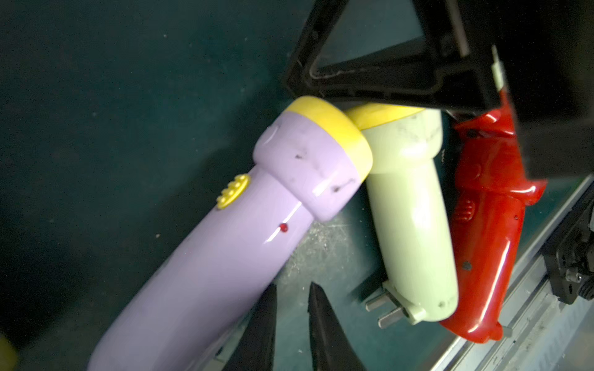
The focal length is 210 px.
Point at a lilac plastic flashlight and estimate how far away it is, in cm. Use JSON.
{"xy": [172, 327], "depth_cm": 6.4}
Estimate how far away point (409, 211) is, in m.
0.103
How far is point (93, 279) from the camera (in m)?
0.086
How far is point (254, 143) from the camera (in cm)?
10.7
